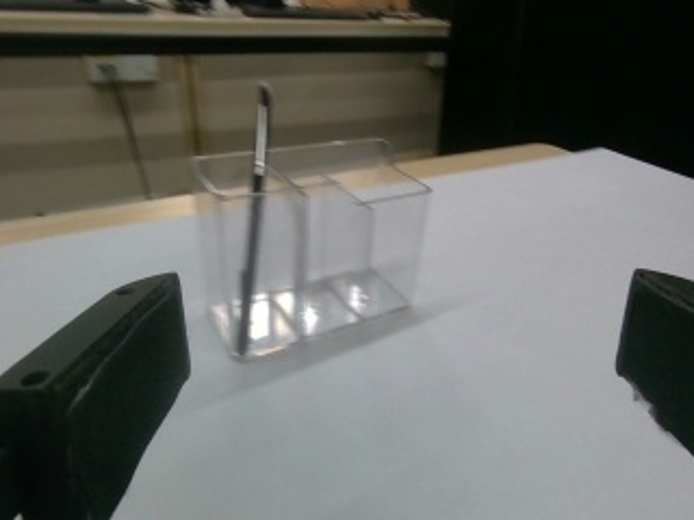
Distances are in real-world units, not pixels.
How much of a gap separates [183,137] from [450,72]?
0.841 meters

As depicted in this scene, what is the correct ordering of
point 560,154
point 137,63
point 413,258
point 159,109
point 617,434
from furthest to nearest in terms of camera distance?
point 159,109 → point 137,63 → point 560,154 → point 413,258 → point 617,434

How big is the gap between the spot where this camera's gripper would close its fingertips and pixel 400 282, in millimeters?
192

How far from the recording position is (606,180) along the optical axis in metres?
0.565

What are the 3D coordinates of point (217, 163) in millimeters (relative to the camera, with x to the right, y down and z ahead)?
(-72, -54, 263)

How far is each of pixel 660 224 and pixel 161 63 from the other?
4.314 feet

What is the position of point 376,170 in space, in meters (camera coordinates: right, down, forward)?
(0.020, -0.060, 0.313)

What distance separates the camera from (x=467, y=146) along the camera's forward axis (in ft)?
5.151

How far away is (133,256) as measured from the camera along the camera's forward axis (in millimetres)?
360

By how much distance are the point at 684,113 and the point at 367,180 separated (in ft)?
3.475

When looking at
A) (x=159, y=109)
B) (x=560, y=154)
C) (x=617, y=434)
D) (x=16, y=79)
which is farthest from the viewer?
(x=159, y=109)

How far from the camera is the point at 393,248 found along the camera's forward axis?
285mm

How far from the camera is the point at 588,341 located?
0.986ft

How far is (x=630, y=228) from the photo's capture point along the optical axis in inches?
17.83

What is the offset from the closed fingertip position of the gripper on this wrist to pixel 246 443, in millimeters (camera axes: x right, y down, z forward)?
(-59, 79, 109)

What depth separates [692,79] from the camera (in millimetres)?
995

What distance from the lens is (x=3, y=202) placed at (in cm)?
127.6

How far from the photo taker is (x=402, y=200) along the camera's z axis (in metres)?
0.270

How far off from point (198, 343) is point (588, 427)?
220 mm

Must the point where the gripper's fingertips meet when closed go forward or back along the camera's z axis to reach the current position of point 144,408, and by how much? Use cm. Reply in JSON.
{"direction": "back", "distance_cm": 4.2}

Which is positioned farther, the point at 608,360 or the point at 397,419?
the point at 608,360

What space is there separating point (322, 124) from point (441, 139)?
1.463 ft

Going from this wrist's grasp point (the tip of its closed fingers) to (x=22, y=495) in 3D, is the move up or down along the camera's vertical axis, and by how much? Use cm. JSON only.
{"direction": "down", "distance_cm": 2.1}

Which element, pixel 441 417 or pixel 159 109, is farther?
pixel 159 109

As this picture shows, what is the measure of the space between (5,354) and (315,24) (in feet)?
4.831

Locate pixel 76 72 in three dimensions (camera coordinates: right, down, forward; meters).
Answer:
(-0.704, -0.490, 1.236)

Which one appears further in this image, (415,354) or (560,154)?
(560,154)
